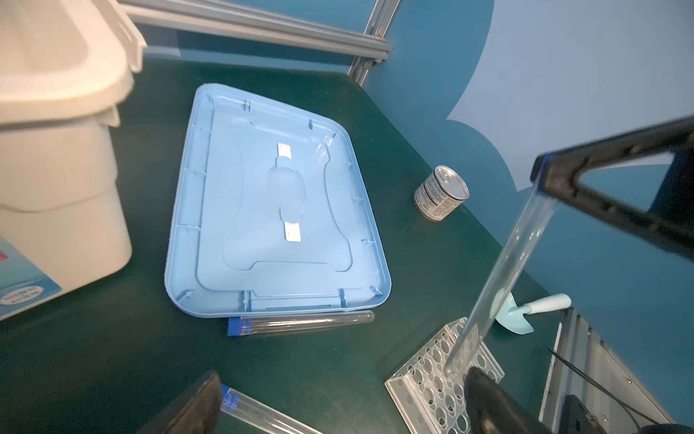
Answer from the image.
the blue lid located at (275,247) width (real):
9.7 in
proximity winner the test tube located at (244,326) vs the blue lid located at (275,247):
the test tube
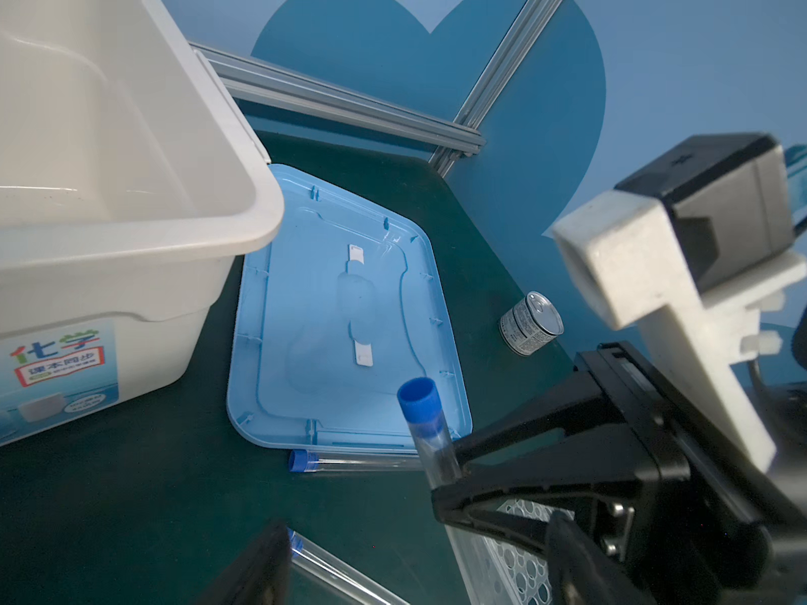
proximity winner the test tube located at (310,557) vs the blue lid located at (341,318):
the test tube
